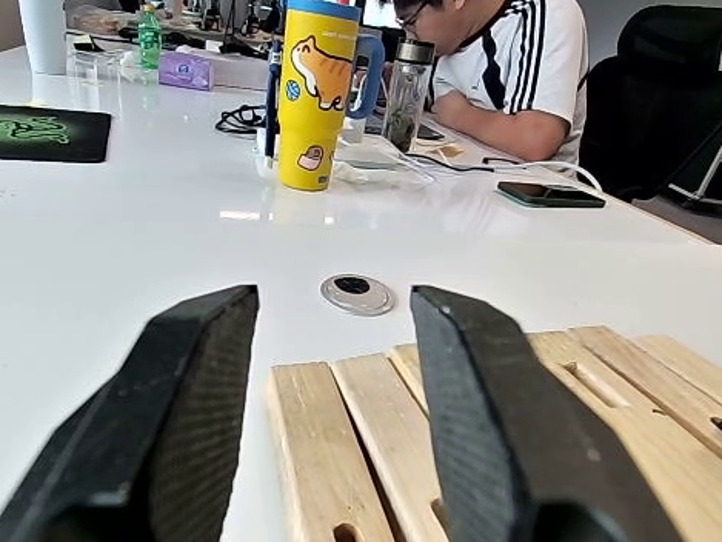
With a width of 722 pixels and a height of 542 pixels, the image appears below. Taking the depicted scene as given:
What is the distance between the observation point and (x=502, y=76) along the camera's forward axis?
1053mm

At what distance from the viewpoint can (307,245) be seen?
1.395ft

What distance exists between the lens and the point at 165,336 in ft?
0.228

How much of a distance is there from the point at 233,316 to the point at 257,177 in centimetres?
52.6

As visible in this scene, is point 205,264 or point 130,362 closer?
point 130,362

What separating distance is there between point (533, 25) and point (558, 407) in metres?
1.146

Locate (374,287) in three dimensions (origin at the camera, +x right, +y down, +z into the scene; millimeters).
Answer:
(11, 13, 368)

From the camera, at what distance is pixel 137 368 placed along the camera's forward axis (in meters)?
0.064

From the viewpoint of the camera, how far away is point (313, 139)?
542mm

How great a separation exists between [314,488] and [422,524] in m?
0.042

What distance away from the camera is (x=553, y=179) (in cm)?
84.8

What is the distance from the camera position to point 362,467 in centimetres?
19.6

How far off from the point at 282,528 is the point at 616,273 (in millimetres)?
443

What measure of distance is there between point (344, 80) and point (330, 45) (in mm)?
42

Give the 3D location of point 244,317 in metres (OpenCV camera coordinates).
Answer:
(-0.022, 0.009, 0.088)

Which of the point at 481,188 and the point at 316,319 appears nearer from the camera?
the point at 316,319

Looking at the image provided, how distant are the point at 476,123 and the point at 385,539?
981 millimetres

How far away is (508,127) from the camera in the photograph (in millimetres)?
988

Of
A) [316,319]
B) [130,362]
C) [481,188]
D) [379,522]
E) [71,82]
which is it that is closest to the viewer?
[130,362]

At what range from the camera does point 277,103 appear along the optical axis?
0.564 m

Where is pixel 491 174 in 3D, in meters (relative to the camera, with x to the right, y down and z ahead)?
(0.220, -0.163, 0.803)

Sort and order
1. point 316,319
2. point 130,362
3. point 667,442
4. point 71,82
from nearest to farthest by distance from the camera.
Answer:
point 130,362 < point 667,442 < point 316,319 < point 71,82

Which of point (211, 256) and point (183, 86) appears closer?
point (211, 256)
